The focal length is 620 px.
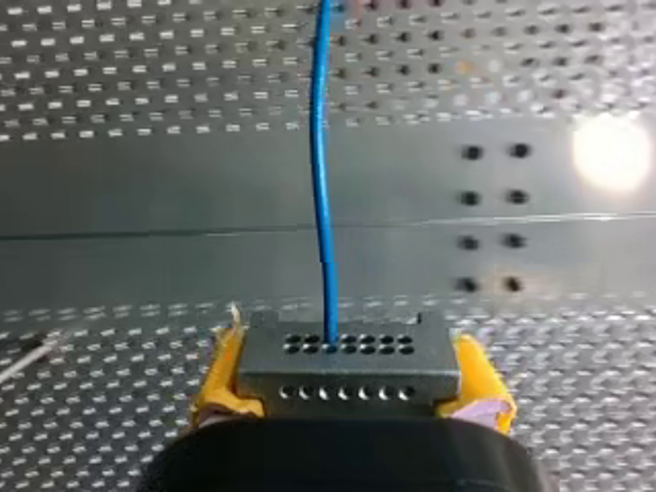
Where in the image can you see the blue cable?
(320, 162)

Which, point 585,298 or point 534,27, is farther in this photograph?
point 585,298

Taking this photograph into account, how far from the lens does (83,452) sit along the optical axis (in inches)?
18.51

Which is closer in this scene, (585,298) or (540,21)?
(540,21)

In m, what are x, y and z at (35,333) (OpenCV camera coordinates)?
(-0.214, 0.064, 0.457)

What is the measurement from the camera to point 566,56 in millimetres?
392

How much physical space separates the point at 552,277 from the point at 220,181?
236mm

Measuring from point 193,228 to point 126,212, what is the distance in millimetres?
48

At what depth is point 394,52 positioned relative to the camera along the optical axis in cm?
39.9

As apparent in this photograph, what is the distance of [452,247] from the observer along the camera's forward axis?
42.1 centimetres

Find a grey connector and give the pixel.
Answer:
(345, 359)

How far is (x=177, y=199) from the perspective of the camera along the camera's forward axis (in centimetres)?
42.9

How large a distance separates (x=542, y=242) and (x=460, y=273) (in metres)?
0.058

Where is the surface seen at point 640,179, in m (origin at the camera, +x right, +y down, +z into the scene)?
(0.205, -0.044, 0.403)

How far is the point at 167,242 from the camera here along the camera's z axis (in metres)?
0.435

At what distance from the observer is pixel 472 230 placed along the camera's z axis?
1.368ft

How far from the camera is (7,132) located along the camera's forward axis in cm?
42.9

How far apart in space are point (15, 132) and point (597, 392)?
1.452 feet
